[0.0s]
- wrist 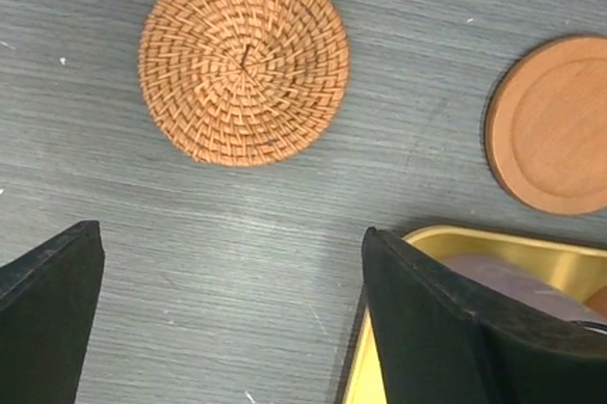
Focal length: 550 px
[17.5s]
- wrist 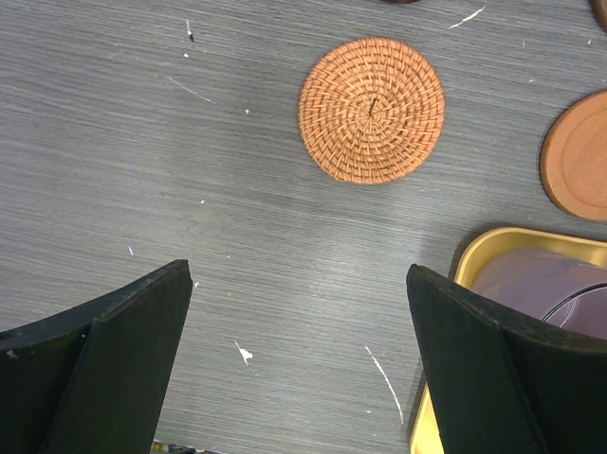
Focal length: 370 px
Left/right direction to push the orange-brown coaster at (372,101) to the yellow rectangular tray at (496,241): right.
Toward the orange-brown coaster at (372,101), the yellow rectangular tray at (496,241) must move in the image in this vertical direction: up.
